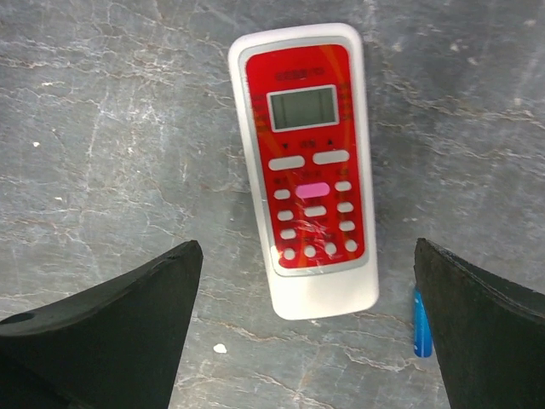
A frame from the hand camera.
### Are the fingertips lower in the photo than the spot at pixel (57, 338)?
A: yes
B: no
B

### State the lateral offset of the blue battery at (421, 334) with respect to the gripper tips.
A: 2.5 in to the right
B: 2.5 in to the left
A

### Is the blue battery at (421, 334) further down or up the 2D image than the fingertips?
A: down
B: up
A

